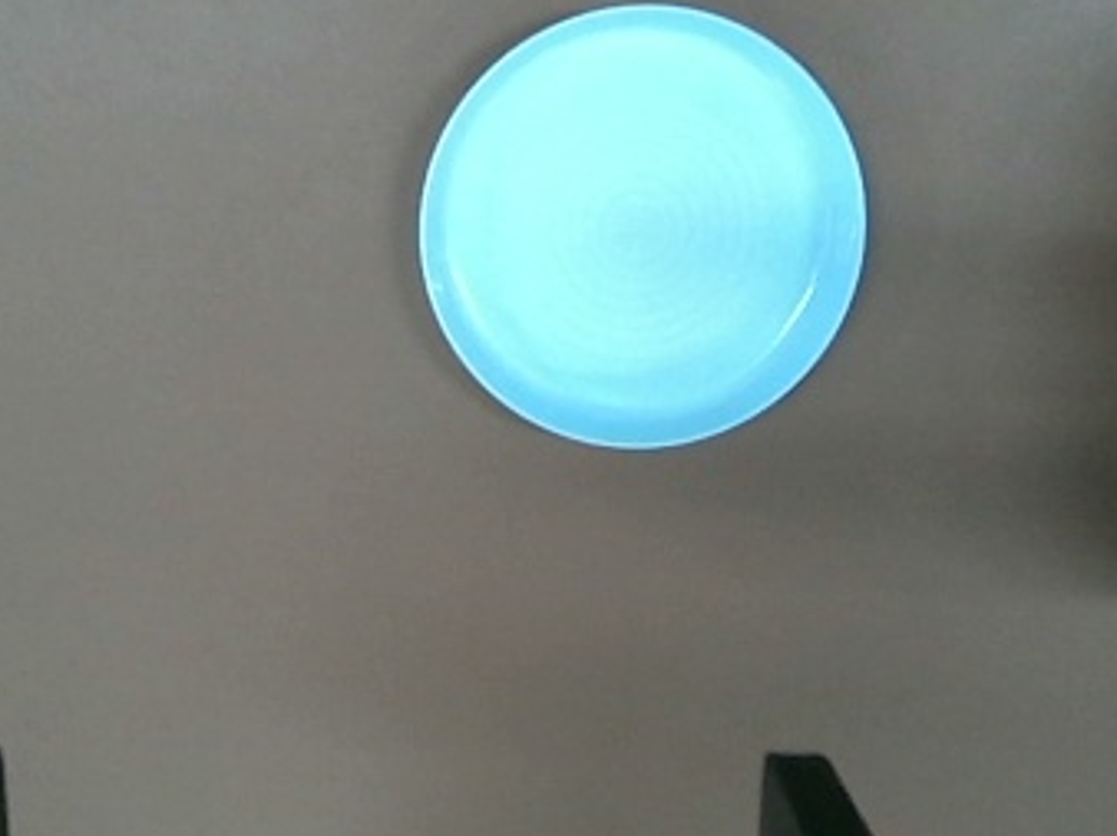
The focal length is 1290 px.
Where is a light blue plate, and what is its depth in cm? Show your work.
Location: (646, 180)
Edges: (421, 228), (864, 228)
Apparent size = 864 − 421 = 443 px
Actual size ≈ 18.5 cm
Depth = focal length × actual size / apparent size = 1290 × 18.5 / 443 = 53.9 cm
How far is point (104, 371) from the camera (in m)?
0.57
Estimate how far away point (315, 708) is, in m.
0.60
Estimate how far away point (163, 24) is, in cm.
54.0
